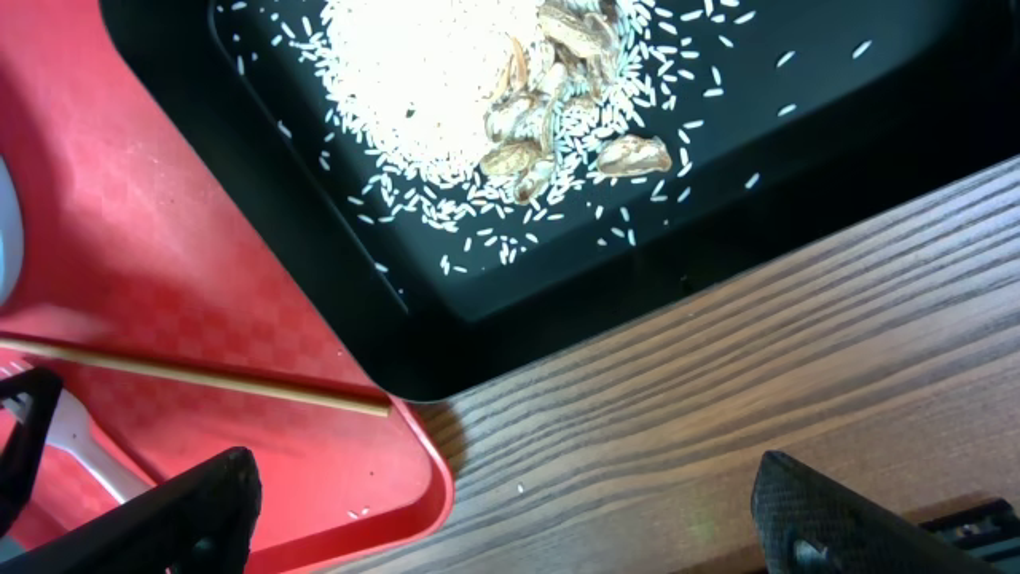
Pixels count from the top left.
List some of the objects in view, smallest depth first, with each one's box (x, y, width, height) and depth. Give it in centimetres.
- brown shell: [539, 5, 62, 54], 17.6 cm
- black tray: [100, 0, 920, 402], 18.6 cm
- brown shell: [598, 136, 75, 41], 19.8 cm
- brown shell: [480, 140, 62, 35], 20.2 cm
- red tray: [0, 0, 453, 572], 24.3 cm

